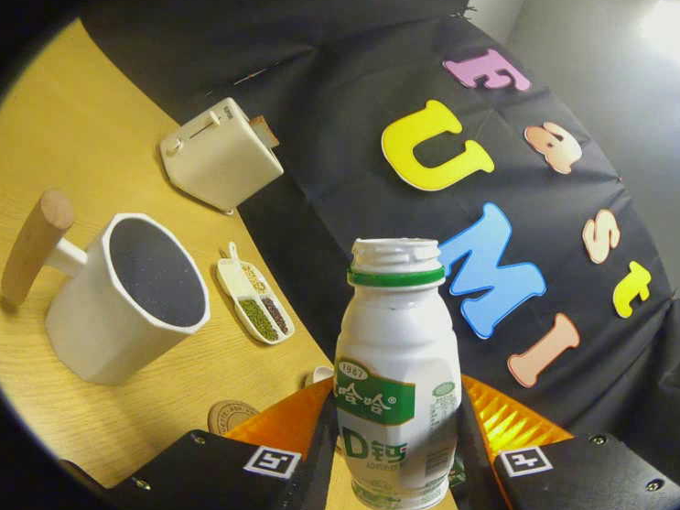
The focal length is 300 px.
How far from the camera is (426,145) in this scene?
0.93m

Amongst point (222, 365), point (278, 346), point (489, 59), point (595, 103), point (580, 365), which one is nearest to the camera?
point (222, 365)

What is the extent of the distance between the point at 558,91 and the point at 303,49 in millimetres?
1221

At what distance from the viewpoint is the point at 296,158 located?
3.161 feet

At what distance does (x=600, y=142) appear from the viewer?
0.83 metres

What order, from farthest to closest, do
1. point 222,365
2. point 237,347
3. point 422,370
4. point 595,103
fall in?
point 595,103 → point 237,347 → point 222,365 → point 422,370

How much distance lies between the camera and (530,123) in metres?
0.92

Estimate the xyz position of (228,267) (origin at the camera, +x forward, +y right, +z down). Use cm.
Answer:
(49.8, -19.6, 2.4)

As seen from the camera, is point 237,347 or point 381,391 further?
point 237,347

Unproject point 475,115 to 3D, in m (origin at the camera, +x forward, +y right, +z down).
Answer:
(0.947, 0.486, -0.622)

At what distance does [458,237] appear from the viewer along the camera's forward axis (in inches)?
33.16

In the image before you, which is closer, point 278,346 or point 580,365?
point 278,346

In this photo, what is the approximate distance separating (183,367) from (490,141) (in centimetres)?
111.9

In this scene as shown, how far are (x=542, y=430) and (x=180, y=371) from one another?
286 mm

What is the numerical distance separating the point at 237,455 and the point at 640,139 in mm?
1725

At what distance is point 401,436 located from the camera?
0.314 feet

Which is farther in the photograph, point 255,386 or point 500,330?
point 500,330

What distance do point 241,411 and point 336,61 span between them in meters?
1.41

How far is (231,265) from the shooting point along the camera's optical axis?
1.684 feet

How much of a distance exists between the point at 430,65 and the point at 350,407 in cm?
143.8

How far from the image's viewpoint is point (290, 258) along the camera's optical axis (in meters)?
0.89

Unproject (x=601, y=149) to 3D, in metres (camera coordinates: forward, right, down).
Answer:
(0.832, 1.068, -0.541)

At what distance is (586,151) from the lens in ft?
2.80
